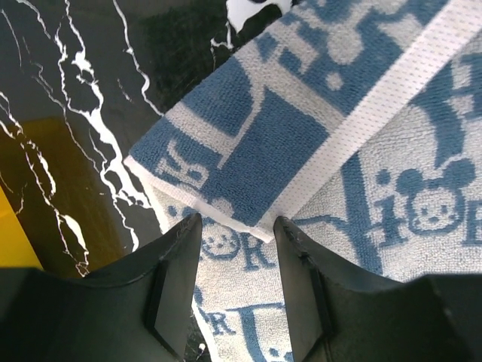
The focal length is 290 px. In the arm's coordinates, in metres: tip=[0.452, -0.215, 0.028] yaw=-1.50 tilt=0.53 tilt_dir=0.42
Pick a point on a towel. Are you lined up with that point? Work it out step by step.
Towel: at (339, 124)
Where the gripper would land: (238, 221)
Gap right in the image ≈ 0.044 m
Gap up in the image ≈ 0.050 m
Image right, in the arm's axes = (cos(yaw), sin(yaw)) = (cos(-1.50), sin(-1.50)) = (0.071, -0.997)
Image up, in the arm's axes = (-sin(yaw), cos(yaw)) = (0.997, 0.071)
Move = gap right * image right + gap up * image up = 0.044 * (0.071, -0.997) + 0.050 * (0.997, 0.071) = (0.053, -0.040) m
New position = tip + move = (0.452, -0.215) + (0.053, -0.040) = (0.505, -0.255) m
Distance to move = sqrt(0.053^2 + (-0.040)^2) = 0.066 m
Lined up (within 0.02 m)? 0.066 >= 0.02, so no
